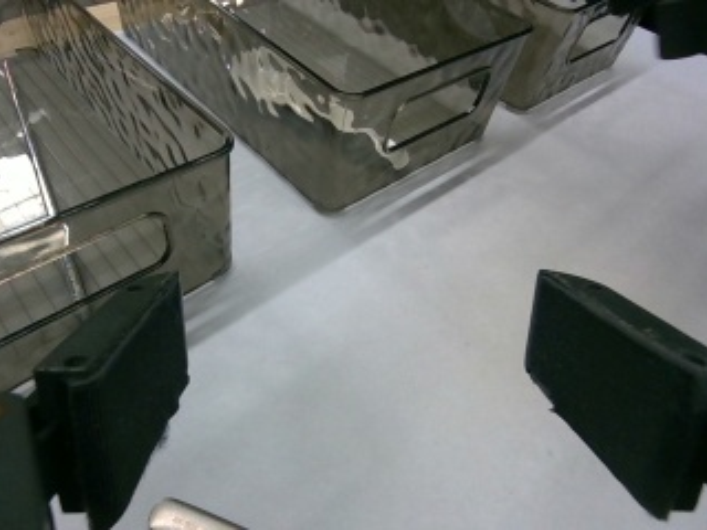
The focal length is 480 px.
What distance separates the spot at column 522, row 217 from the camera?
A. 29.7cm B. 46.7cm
A
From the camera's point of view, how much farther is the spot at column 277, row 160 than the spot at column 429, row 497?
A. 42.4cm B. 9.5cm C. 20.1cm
B
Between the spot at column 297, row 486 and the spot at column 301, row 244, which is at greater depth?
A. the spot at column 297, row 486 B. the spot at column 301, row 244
B
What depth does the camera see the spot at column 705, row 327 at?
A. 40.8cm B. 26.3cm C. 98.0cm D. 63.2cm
B
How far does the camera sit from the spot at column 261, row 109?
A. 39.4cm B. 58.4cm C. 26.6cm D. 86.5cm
C
